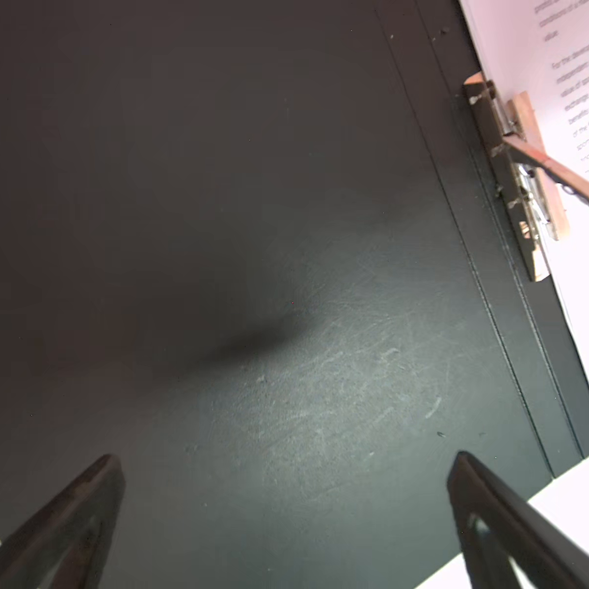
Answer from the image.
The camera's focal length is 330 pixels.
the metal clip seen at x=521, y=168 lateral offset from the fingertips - 12 centimetres right.
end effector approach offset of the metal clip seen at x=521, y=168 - 11 centimetres.
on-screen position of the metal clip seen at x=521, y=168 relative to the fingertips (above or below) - Above.
